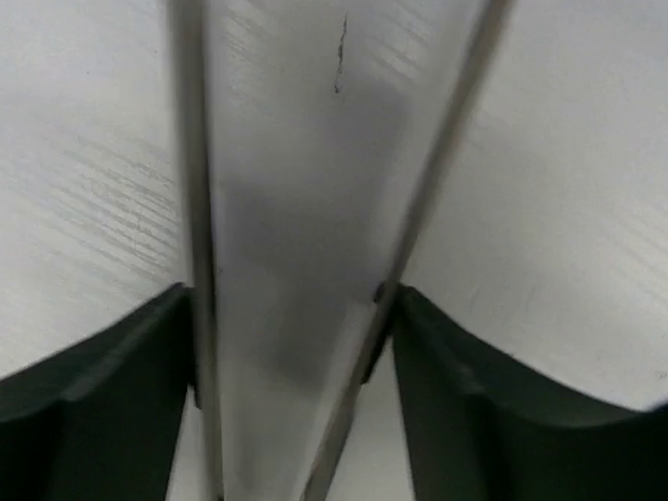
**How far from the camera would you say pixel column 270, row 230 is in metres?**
0.145 metres

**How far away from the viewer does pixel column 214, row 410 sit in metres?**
0.163 metres

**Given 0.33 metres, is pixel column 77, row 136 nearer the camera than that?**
yep

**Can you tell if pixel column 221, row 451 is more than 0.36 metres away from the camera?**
nope

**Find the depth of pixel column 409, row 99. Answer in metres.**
0.135 metres

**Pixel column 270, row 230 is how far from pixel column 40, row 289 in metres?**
0.063 metres

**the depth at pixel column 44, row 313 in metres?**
0.151 metres

